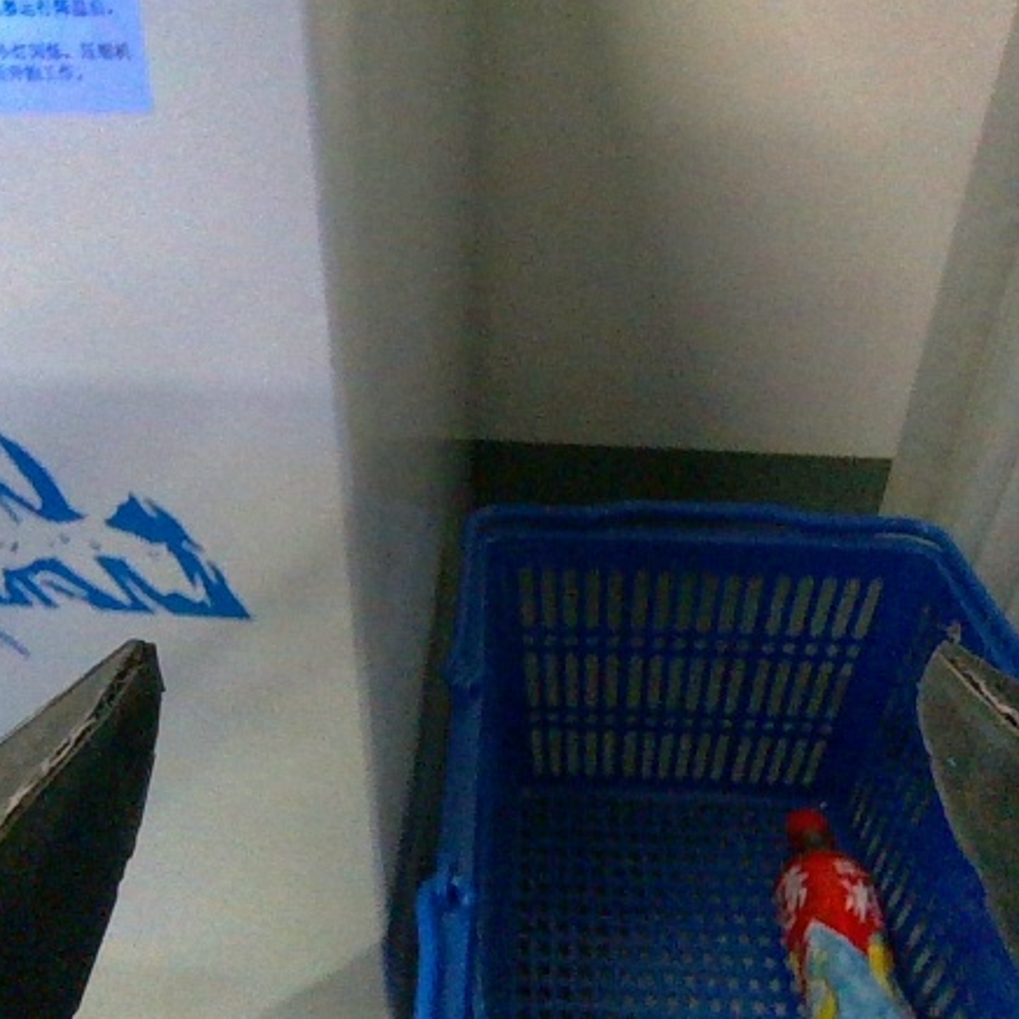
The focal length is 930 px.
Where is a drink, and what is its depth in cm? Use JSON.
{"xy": [835, 926], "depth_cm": 60.3}
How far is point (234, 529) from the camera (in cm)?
32.6
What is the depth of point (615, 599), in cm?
66.6
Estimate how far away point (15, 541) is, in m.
0.331
